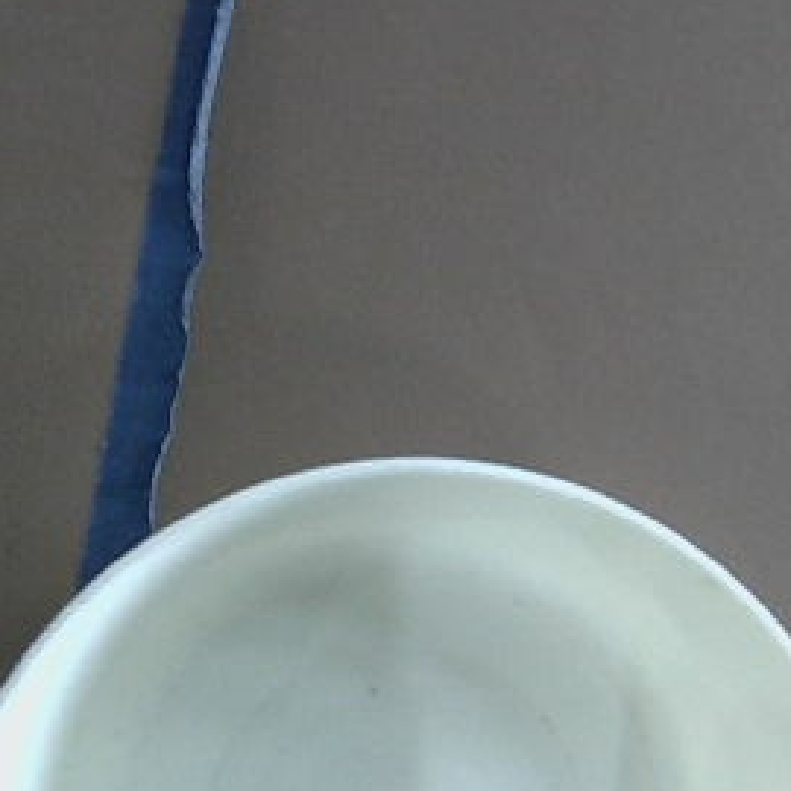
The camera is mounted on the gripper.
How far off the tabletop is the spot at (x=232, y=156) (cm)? 0.0
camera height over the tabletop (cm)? 22.9
